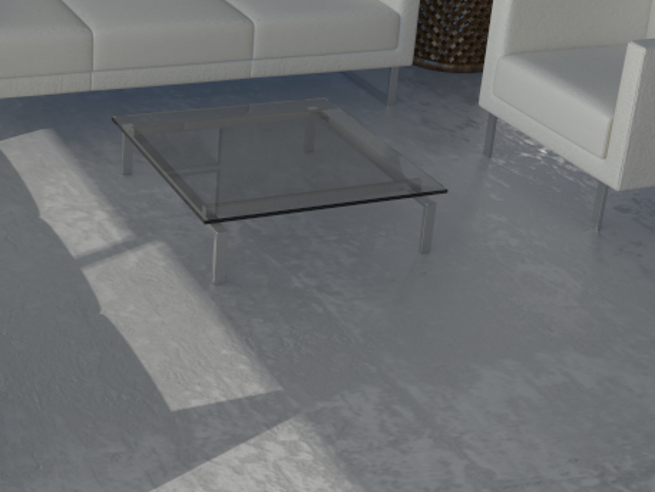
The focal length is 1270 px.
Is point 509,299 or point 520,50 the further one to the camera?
point 520,50

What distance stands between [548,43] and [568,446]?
180 centimetres

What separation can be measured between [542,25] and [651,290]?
108cm

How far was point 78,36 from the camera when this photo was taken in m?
4.01

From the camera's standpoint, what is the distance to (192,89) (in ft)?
15.4

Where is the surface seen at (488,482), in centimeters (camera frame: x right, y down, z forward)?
(33, 49, 267)

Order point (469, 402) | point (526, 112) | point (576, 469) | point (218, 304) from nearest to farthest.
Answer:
point (576, 469)
point (469, 402)
point (218, 304)
point (526, 112)

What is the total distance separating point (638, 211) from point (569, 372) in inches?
42.5

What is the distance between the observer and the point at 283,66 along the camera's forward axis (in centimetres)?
441

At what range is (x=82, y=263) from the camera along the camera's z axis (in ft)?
11.1

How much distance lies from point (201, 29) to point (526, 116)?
3.64ft

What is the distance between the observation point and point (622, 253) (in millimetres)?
3725

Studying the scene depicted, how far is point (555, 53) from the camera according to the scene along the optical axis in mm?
4160

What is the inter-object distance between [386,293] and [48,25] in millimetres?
1472

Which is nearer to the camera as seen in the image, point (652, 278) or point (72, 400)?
point (72, 400)

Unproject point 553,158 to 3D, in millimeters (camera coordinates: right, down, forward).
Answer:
(773, -300, 4360)

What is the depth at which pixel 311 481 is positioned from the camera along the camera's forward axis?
8.59 ft

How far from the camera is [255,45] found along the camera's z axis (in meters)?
4.32

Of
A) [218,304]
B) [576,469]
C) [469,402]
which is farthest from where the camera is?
[218,304]

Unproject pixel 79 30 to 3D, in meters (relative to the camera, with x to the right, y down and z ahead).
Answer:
(-0.79, -0.69, 4.02)

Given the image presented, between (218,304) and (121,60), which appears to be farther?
(121,60)

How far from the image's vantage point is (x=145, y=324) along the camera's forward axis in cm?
312

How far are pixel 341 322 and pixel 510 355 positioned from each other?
425mm
